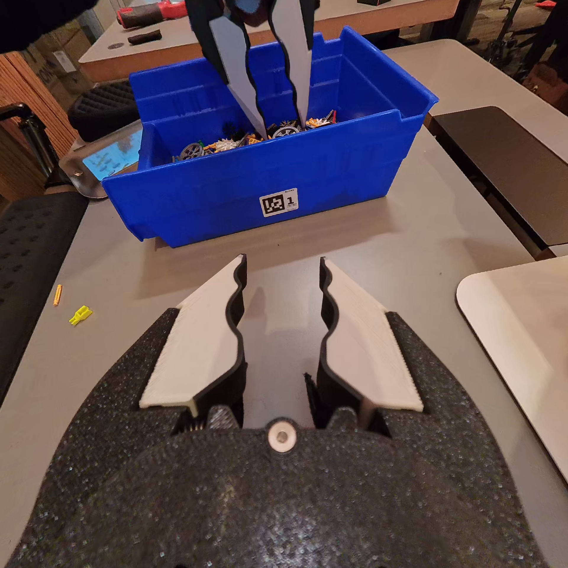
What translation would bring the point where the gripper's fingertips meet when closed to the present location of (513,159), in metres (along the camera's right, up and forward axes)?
(0.284, 0.140, 0.143)

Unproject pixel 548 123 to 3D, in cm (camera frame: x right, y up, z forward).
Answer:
(36.2, 21.9, 32.5)

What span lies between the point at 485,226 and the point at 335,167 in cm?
17.2

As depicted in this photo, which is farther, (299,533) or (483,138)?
(483,138)

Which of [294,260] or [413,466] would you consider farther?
[294,260]

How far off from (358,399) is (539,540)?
18.7 centimetres

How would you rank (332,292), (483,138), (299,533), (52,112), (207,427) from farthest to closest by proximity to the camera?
1. (52,112)
2. (483,138)
3. (332,292)
4. (207,427)
5. (299,533)

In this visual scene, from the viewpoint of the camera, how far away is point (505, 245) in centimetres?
23.8

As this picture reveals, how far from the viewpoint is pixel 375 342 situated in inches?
3.13

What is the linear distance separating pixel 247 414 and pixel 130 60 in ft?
2.20

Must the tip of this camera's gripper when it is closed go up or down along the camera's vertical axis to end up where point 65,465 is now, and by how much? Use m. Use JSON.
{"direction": "down", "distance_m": 0.053}

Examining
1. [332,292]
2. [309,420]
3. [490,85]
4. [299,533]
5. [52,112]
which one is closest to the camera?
[299,533]

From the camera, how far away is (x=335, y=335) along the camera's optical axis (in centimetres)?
8.2

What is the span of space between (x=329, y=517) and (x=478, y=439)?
4.0cm

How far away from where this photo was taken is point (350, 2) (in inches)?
19.31

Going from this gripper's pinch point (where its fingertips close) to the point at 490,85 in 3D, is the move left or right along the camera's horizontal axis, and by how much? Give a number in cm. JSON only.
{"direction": "right", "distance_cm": 33.5}

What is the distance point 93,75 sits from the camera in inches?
19.10

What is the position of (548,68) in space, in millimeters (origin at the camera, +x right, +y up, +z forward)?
(1543, 1257, 1390)

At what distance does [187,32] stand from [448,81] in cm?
52.3

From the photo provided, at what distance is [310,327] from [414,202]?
196 millimetres

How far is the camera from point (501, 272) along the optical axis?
0.22 meters

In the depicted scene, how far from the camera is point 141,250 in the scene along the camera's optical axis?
0.28 m

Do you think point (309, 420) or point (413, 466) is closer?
point (413, 466)

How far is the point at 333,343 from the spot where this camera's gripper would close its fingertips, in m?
0.08

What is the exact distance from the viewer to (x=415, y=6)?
1.480ft

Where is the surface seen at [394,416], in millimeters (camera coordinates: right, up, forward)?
(28, -33, 59)

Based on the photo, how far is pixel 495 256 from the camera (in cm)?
23.2
